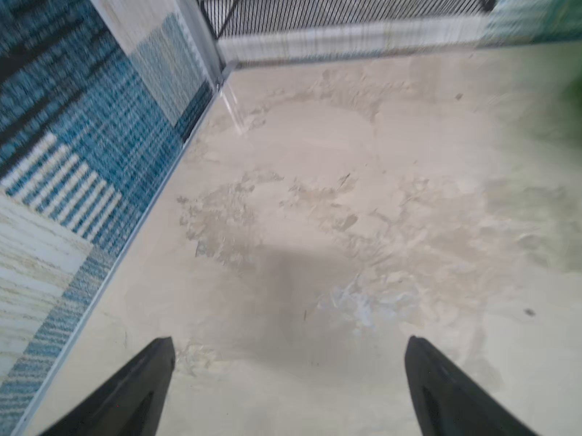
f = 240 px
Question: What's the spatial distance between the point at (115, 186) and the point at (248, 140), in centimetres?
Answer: ~18.6 cm.

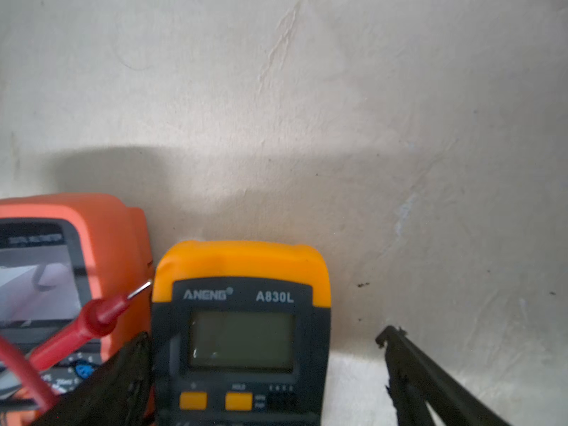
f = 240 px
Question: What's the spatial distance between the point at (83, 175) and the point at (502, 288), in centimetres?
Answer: ~22.1 cm.

